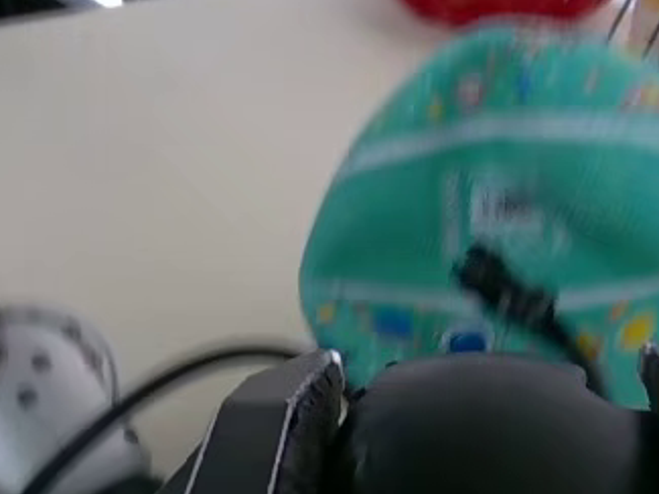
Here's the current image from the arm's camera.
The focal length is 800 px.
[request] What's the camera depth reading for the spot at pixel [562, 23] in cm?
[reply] 71.8
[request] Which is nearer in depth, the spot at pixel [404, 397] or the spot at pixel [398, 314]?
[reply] spot at pixel [404, 397]
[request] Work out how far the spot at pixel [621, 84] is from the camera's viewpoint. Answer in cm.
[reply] 24.1
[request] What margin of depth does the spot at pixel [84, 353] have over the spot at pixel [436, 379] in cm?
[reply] 17.8
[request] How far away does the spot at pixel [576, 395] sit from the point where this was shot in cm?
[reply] 7.9
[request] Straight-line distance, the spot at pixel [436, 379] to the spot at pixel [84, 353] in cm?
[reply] 19.9
